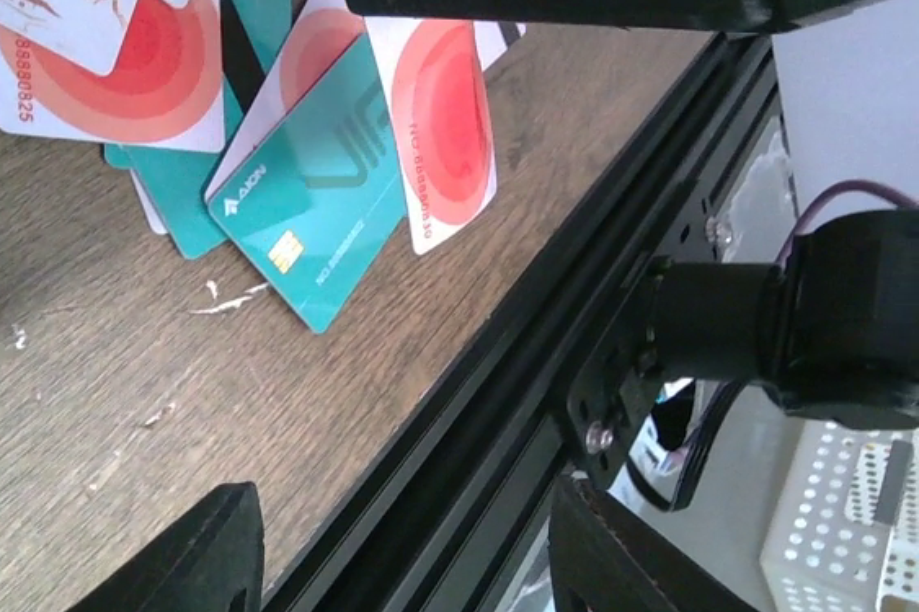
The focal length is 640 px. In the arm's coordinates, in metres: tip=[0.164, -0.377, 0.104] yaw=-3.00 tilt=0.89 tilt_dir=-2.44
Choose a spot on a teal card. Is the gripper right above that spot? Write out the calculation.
Teal card: pixel (310, 208)
Where the gripper would land: (137, 423)
Error right in the picture ≈ 0.052 m
Error up in the picture ≈ 0.057 m
Picture right, in the arm's axes = (cos(yaw), sin(yaw)) = (cos(-3.00), sin(-3.00)) = (-0.990, -0.141)
Picture up, in the arm's axes = (-sin(yaw), cos(yaw)) = (0.141, -0.990)
Move = error right × picture right + error up × picture up = 0.052 × (-0.990, -0.141) + 0.057 × (0.141, -0.990) = (-0.043, -0.064) m
New position = tip + move = (0.164, -0.377) + (-0.043, -0.064) = (0.121, -0.441) m
Length of the move = √((-0.043)² + (-0.064)²) = 0.077 m
Lined up (within 0.02 m)? 0.077 ≥ 0.02, so no
